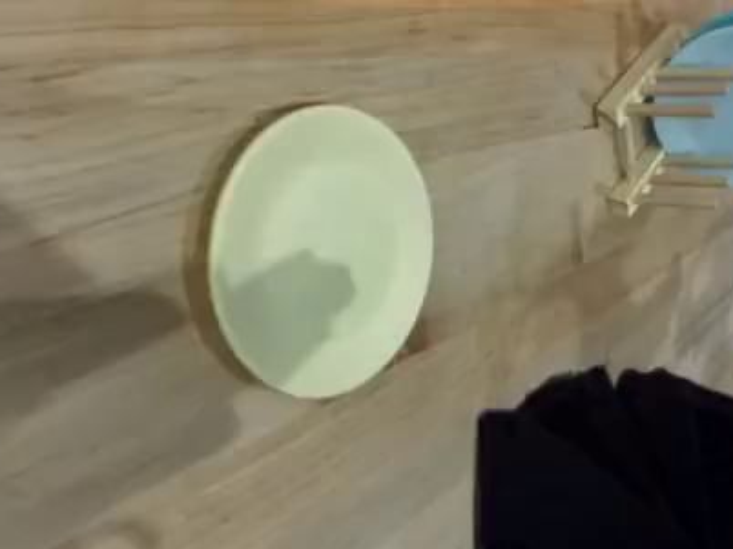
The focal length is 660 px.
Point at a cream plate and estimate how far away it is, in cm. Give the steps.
Pixel: (323, 245)
Edge pixels: (320, 106), (320, 396)
Size in pixels = 396 - 106 = 290 px
True size ≈ 11.3 cm
Depth = focal length * true size / size in pixels = 660 * 11.3 / 290 = 25.7 cm
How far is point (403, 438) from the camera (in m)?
0.33
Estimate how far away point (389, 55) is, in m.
0.28
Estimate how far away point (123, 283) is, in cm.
20.5
